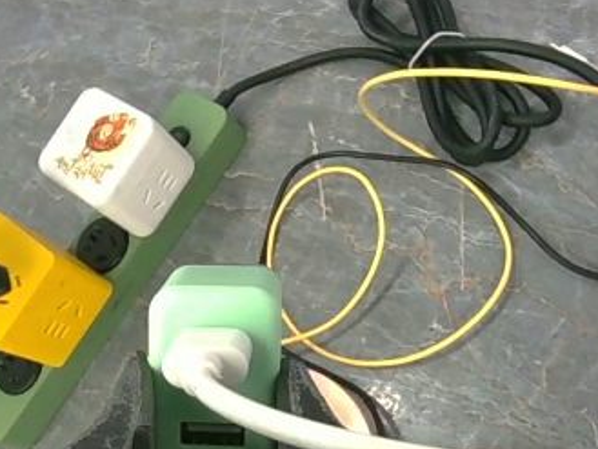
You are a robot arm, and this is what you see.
Report the depth value at pixel <429, 435>.
a: 16.3 cm b: 35.3 cm c: 24.0 cm
b
distance pixel <424, 259> and pixel <422, 9>
a: 14.5 cm b: 9.8 cm c: 6.6 cm d: 21.6 cm
a
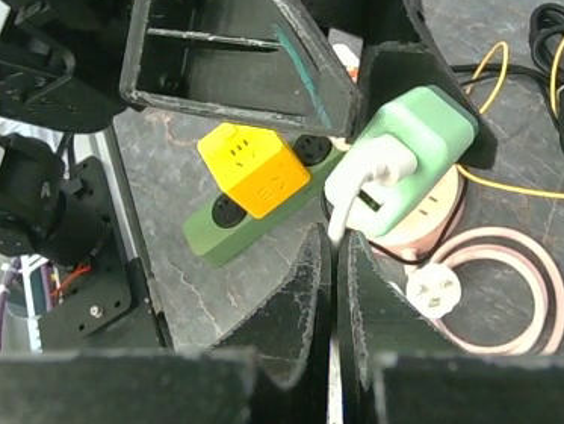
Report the depth value at pixel <3, 52>.
a: 16.5 cm b: 4.6 cm c: 31.2 cm d: 8.7 cm
c
distance pixel <3, 52> and pixel <32, 53>
1.3 cm
